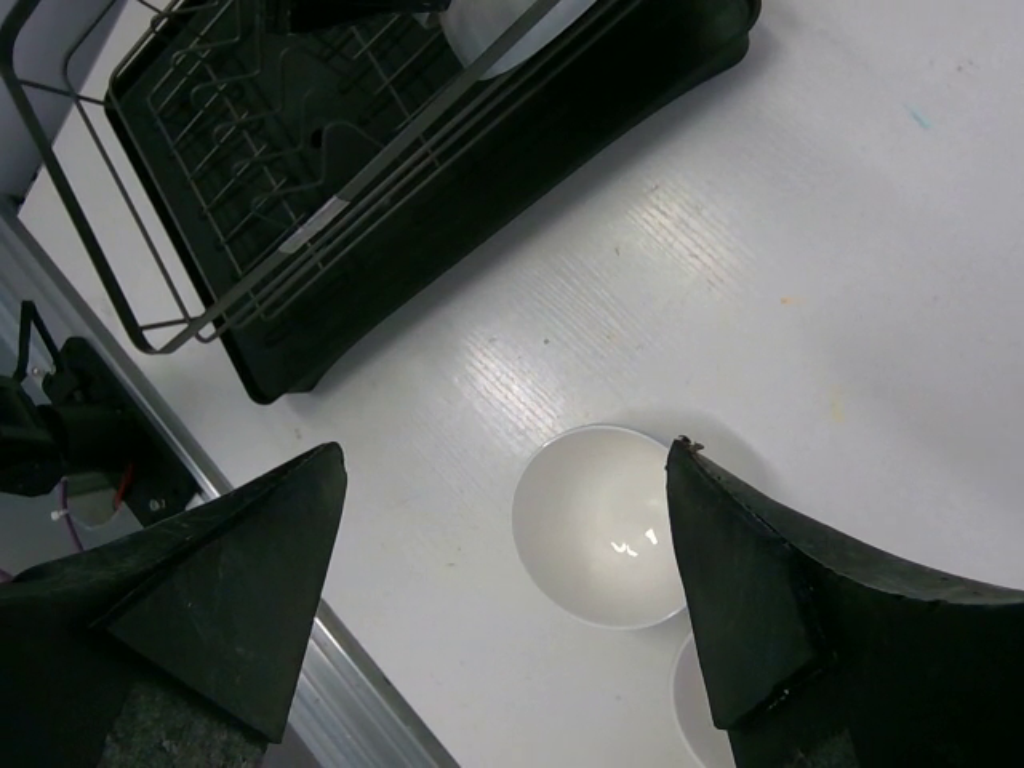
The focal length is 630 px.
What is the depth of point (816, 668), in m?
0.071
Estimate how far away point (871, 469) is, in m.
0.364
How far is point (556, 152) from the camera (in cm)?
38.2
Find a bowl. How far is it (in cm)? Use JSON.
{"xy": [592, 532], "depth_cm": 42.2}
